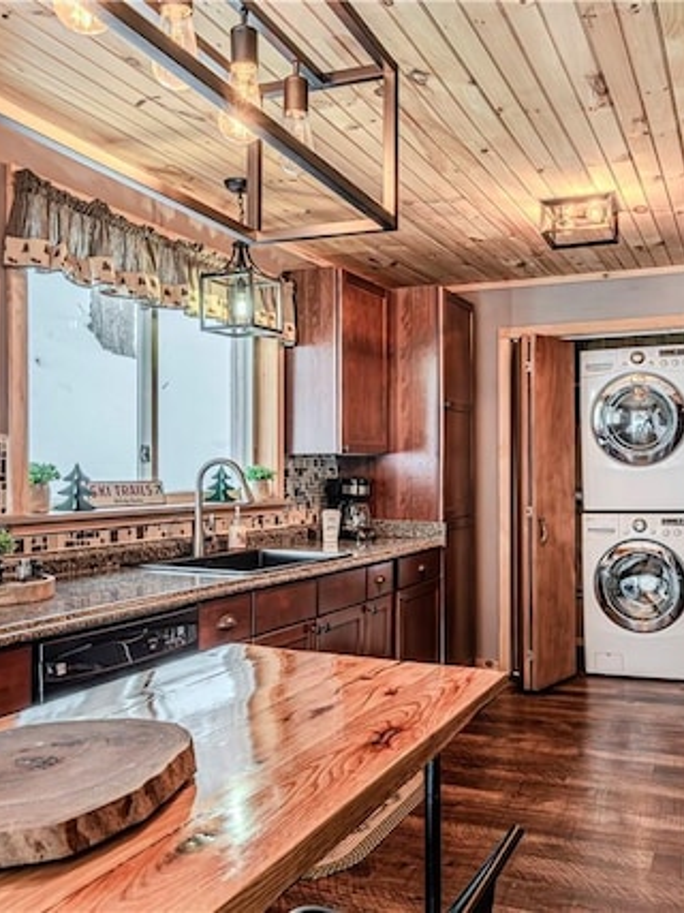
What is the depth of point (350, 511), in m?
4.531
